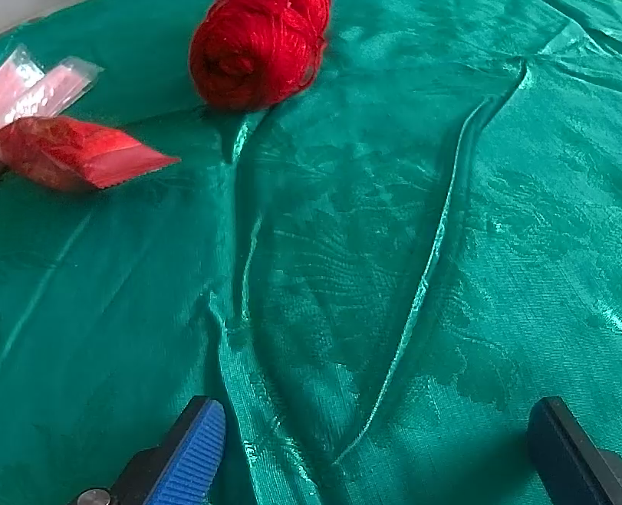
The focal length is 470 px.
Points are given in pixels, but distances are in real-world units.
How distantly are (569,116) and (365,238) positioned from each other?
0.389ft

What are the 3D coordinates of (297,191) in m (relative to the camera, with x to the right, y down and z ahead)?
(-0.005, -0.022, 0.168)

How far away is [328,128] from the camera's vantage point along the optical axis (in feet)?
0.63

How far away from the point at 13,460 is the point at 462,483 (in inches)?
5.01

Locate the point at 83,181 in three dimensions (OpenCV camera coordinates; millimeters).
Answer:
(-96, -30, 180)

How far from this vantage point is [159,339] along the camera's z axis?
5.29 inches

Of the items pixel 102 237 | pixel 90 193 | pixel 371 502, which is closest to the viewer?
pixel 371 502

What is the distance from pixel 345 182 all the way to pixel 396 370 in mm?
76

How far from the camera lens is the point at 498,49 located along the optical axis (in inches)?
9.09

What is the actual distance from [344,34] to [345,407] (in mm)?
220

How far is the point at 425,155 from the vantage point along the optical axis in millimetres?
173

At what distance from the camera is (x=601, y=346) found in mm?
109

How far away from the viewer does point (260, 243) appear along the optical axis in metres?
0.15

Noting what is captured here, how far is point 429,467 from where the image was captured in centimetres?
9.7

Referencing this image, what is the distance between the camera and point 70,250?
167mm

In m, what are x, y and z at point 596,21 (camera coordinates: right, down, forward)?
(0.192, -0.167, 0.257)

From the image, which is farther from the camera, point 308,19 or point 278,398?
point 308,19

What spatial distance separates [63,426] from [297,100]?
0.17 m

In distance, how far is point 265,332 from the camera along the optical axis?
13.1cm

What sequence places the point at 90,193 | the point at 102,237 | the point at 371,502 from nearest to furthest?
the point at 371,502, the point at 102,237, the point at 90,193

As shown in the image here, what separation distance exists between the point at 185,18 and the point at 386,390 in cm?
32.5

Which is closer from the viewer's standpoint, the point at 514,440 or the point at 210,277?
the point at 514,440
